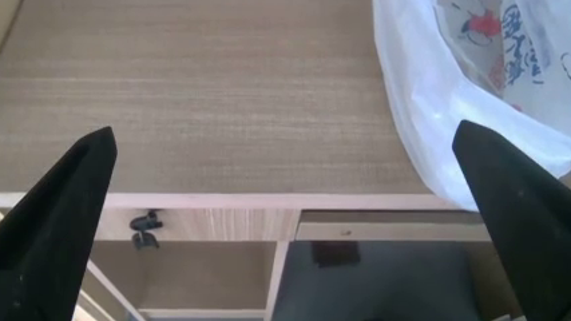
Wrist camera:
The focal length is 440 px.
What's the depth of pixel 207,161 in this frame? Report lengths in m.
0.396 m
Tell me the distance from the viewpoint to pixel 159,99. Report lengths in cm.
42.8 cm
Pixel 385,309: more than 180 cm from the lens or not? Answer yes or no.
no
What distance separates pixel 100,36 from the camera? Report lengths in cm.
46.9 cm
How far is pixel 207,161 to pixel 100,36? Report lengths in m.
0.203 m
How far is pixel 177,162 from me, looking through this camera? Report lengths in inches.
15.4 in
